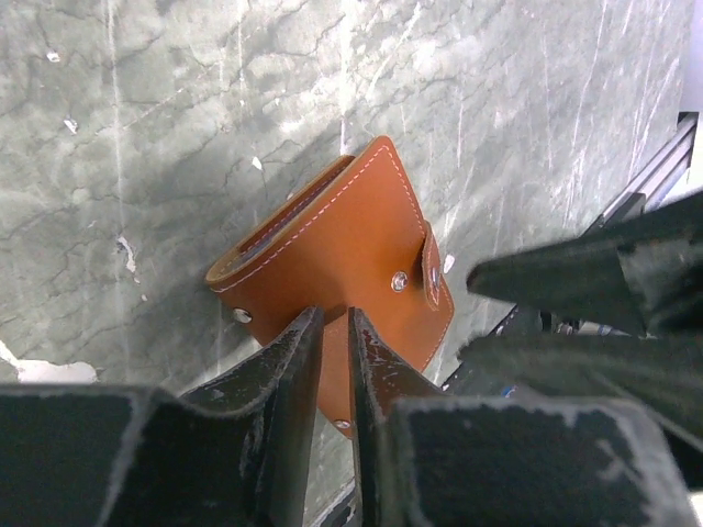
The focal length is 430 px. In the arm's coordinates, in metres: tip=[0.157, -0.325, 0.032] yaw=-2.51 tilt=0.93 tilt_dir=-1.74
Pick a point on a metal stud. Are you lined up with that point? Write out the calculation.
Metal stud: at (399, 282)
Spot straight below the gripper: (337, 313)
Gap right in the picture ≈ 0.028 m
Gap up in the picture ≈ 0.007 m
Picture right, in the arm's axes = (cos(yaw), sin(yaw)) = (cos(-2.51), sin(-2.51)) = (-0.807, -0.590)
Picture up, in the arm's axes = (-sin(yaw), cos(yaw)) = (0.590, -0.807)
Move = gap right × picture right + gap up × picture up = 0.028 × (-0.807, -0.590) + 0.007 × (0.590, -0.807) = (-0.018, -0.022) m
Target = tip + move = (0.157, -0.325) + (-0.018, -0.022) = (0.139, -0.347) m
Distance to move = √((-0.018)² + (-0.022)²) = 0.028 m
Lined up (within 0.02 m)? 0.028 ≥ 0.02, so no
